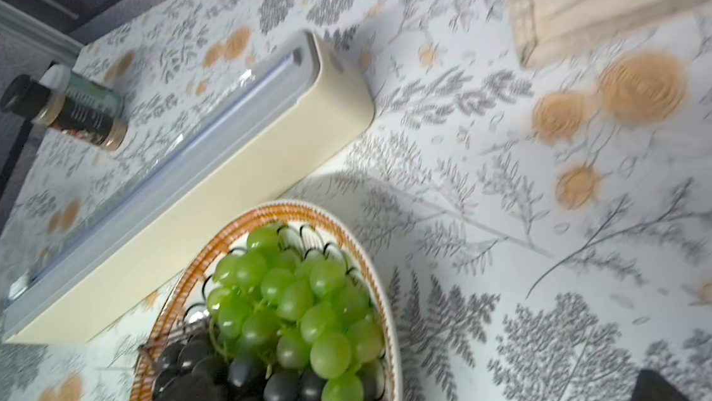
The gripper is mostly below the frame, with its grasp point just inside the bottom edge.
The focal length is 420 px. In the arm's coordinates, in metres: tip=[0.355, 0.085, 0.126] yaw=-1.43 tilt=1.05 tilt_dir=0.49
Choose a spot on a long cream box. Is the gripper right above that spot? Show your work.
Long cream box: pixel (301, 106)
Where the gripper would land: (557, 396)
Gap right in the image ~ -0.122 m
Gap up in the image ~ 0.148 m
Image right, in the arm's axes = (cos(yaw), sin(yaw)) = (cos(-1.43), sin(-1.43)) = (0.140, -0.990)
Image up, in the arm's axes = (-sin(yaw), cos(yaw)) = (0.990, 0.140)
Move = gap right * image right + gap up * image up = -0.122 * (0.140, -0.990) + 0.148 * (0.990, 0.140) = (0.129, 0.142) m
Target = tip + move = (0.355, 0.085) + (0.129, 0.142) = (0.484, 0.227) m
Distance to move = sqrt(0.129**2 + 0.142**2) = 0.192 m
Lined up (within 0.02 m)? 0.192 >= 0.02, so no
